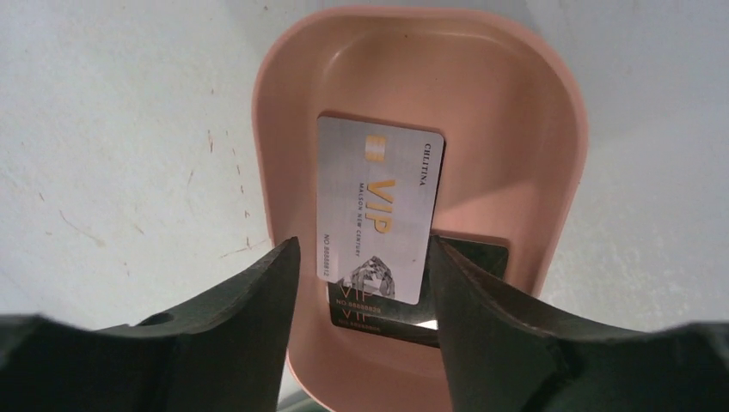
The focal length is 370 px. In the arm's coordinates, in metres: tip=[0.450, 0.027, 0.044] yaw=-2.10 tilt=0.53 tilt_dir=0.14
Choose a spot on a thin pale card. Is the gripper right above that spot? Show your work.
Thin pale card: at (378, 162)
Where the gripper would land: (381, 221)
Error right in the picture ≈ -0.002 m
Error up in the picture ≈ 0.028 m
Picture right, in the arm's axes = (cos(yaw), sin(yaw)) = (cos(-2.10), sin(-2.10)) = (-0.505, -0.863)
Picture up, in the arm's axes = (-sin(yaw), cos(yaw)) = (0.863, -0.505)
Move = error right × picture right + error up × picture up = -0.002 × (-0.505, -0.863) + 0.028 × (0.863, -0.505) = (0.025, -0.012) m
Goal = tip + move = (0.450, 0.027) + (0.025, -0.012) = (0.475, 0.015) m
Length of the move = √(0.025² + (-0.012)²) = 0.028 m
Lined up (within 0.02 m)? 0.028 ≥ 0.02, so no
